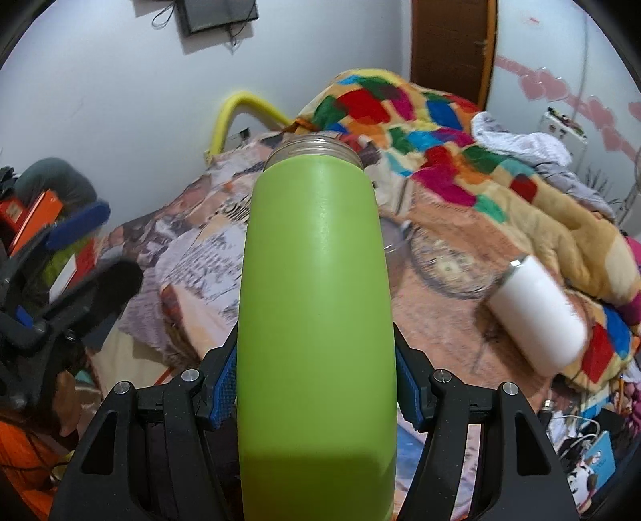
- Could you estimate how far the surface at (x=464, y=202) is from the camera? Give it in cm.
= 48.4
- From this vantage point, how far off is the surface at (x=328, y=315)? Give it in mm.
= 80
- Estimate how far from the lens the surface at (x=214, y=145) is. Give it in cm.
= 116.2
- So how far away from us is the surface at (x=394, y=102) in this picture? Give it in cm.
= 66.7
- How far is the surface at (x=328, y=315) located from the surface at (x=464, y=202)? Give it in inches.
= 21.8
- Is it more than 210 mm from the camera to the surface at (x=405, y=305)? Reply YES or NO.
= YES
